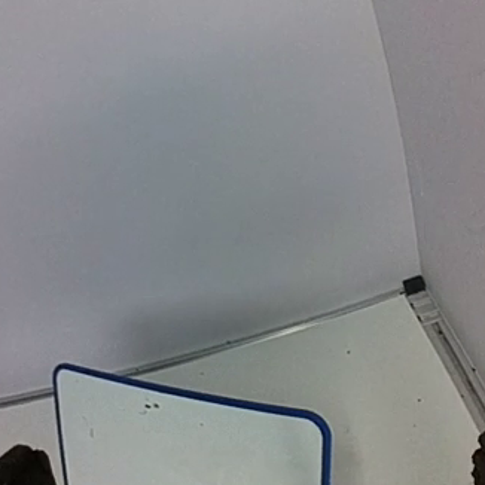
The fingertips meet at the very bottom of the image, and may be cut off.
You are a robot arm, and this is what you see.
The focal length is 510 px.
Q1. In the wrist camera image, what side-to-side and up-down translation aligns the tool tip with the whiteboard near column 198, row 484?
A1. left by 2.0 inches and down by 11.2 inches

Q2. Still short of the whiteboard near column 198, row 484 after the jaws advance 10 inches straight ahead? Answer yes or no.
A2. no

